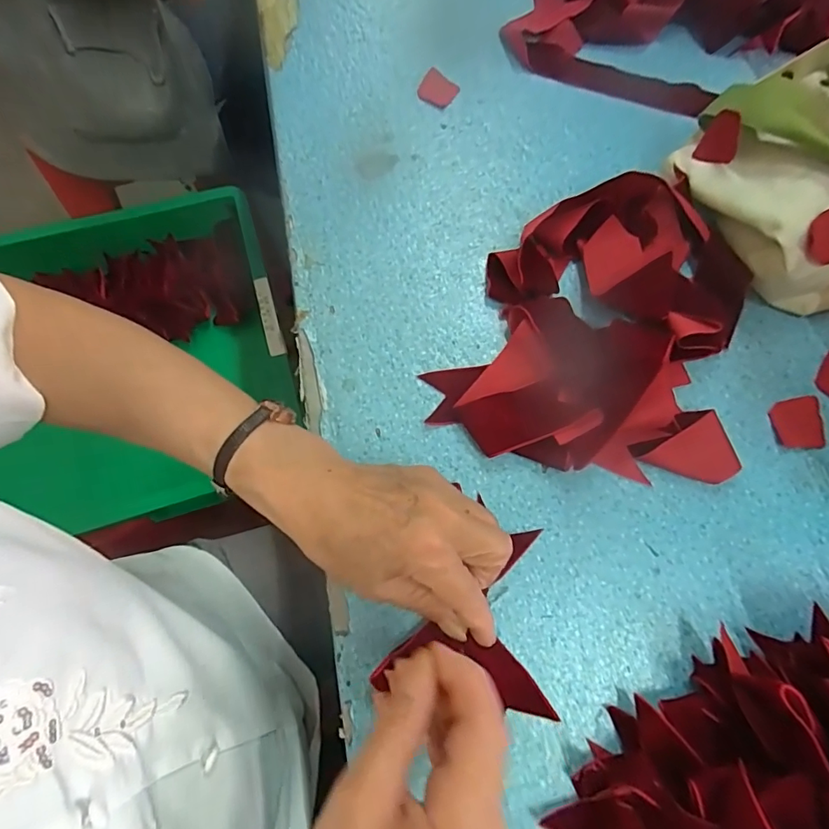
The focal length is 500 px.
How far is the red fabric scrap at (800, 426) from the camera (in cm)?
33.7
